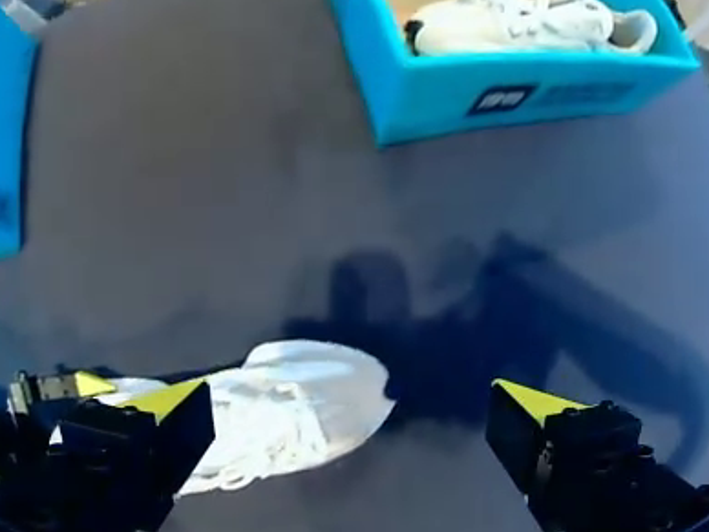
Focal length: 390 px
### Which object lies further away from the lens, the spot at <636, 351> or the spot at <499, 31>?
the spot at <636, 351>

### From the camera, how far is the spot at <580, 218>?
37 centimeters

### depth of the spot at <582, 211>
37 centimeters

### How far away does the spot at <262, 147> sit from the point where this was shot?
34 centimeters

